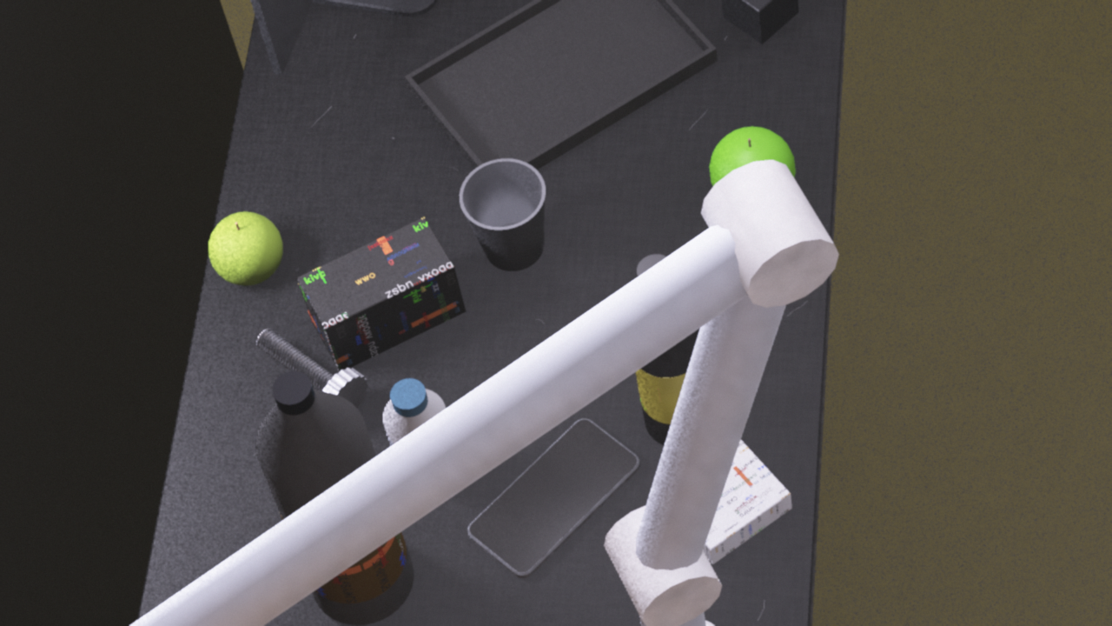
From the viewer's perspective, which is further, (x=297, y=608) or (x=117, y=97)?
(x=117, y=97)

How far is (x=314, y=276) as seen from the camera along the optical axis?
2531mm

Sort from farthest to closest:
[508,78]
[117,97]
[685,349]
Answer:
1. [117,97]
2. [508,78]
3. [685,349]

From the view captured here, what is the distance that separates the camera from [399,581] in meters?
2.403

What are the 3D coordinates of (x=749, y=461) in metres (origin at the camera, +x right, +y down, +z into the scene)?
(0.163, 0.125, 2.434)

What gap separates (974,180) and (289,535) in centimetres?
188.2

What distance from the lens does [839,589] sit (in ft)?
10.973

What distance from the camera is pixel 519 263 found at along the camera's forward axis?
2.586 metres

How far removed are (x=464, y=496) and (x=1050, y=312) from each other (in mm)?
1248

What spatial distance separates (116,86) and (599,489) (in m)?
0.850

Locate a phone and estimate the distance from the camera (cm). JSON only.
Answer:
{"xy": [553, 497], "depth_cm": 245.9}

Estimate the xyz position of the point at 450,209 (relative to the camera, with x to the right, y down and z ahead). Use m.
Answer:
(-0.096, -0.094, 2.645)

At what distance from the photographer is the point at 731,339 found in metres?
1.949

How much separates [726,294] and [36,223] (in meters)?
1.088

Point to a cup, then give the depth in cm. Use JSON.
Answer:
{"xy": [506, 211], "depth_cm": 261.2}

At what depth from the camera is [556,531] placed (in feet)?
8.007

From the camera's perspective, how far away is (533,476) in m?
2.472

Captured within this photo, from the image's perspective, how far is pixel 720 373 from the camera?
197.7 centimetres

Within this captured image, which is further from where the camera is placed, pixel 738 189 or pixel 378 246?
pixel 378 246
